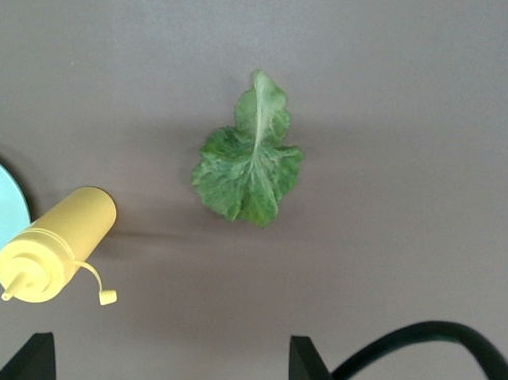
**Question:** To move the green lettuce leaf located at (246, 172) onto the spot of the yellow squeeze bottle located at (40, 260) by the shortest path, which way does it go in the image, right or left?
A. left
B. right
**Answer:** A.

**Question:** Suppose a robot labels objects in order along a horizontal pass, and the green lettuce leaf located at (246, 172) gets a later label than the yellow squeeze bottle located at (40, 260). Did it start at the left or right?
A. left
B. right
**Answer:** A.

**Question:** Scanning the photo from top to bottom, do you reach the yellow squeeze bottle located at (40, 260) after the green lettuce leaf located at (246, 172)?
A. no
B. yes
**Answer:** B.

